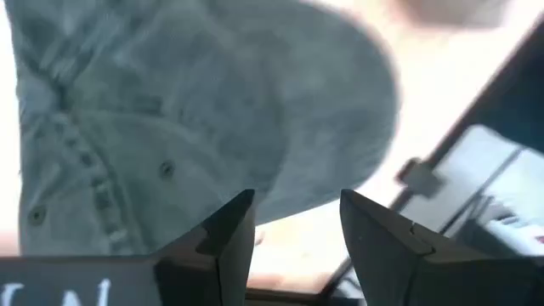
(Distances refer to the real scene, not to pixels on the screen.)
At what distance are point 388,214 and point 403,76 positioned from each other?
0.519 ft

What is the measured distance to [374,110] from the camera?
0.206 meters

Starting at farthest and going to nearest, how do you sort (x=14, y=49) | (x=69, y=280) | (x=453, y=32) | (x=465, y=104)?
(x=465, y=104), (x=453, y=32), (x=14, y=49), (x=69, y=280)

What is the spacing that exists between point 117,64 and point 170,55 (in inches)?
1.08

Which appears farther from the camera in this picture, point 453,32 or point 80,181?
point 453,32

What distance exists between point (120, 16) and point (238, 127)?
87mm

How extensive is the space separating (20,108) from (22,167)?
34 millimetres

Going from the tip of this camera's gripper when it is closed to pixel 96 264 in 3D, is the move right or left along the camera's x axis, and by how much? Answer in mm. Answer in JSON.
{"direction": "left", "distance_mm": 33}

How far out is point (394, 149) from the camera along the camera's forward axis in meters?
0.240

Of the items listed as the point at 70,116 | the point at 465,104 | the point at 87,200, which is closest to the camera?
the point at 70,116

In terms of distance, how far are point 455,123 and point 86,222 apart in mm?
302

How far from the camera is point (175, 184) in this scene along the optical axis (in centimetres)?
18.7

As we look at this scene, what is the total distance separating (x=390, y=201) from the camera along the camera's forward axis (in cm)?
27.3

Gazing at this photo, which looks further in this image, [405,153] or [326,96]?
[405,153]

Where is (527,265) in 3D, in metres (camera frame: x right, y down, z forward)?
(0.033, 0.014, 0.036)

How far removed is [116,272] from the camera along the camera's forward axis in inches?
1.35

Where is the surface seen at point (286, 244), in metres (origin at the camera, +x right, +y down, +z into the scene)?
(0.012, 0.083, 0.258)

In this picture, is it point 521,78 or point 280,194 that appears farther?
point 521,78

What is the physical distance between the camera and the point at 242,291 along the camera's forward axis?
84 mm

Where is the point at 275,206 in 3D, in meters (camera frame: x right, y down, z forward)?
(0.001, 0.040, 0.220)

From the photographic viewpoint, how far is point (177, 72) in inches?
6.17

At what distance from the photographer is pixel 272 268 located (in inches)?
10.59

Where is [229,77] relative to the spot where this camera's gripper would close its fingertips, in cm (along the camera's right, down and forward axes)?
(-3.7, -6.6, 5.6)

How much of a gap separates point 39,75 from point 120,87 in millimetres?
35

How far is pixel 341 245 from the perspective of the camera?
0.287m

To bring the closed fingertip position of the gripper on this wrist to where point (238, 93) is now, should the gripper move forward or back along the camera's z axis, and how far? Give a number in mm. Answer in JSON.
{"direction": "forward", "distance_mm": 62}

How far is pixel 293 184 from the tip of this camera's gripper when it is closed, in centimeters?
10.5
